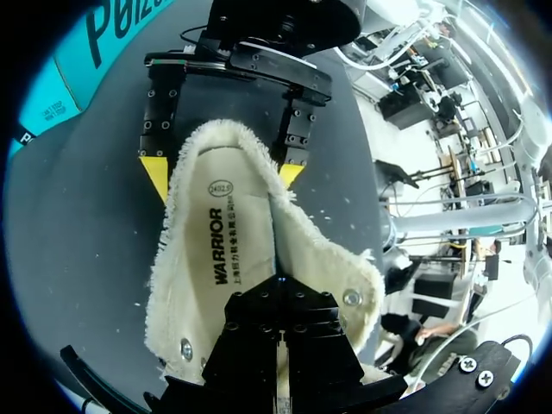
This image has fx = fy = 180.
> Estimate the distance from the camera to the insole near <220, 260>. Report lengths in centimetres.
11.3
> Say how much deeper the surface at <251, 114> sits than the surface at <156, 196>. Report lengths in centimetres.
4.5
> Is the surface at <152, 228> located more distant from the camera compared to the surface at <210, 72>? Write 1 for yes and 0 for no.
1
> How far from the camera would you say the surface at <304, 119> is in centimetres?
12.8
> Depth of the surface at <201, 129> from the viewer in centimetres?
10.2
